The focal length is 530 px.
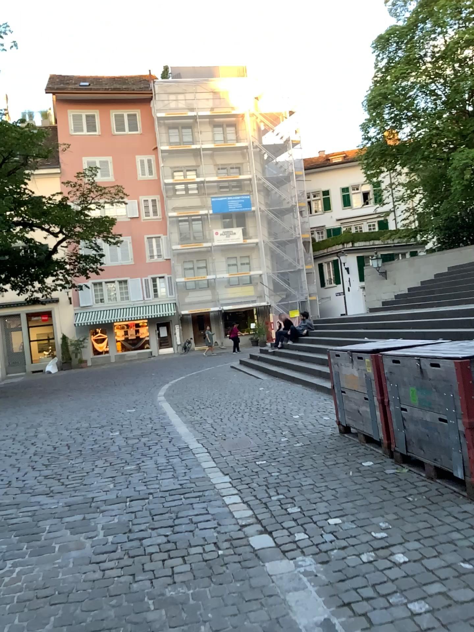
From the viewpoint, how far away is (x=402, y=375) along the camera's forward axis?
4.27 m

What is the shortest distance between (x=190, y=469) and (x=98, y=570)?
1831mm

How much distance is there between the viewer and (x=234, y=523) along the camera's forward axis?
354 cm

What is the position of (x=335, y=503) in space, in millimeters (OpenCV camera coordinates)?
(699, 1363, 3695)

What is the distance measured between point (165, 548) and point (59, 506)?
1.34 m

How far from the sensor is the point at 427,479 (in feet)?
12.8

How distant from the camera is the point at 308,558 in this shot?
2.95m

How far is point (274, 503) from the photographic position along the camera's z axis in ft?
12.5

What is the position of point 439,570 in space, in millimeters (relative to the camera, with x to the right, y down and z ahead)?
(1026, 1316, 2658)

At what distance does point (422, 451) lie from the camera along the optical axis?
4082 millimetres

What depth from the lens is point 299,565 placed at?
2.89 metres

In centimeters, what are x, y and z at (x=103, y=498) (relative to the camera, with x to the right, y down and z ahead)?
(-106, 152, 424)

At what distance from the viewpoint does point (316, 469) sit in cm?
450

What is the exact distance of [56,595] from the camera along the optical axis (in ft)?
9.16
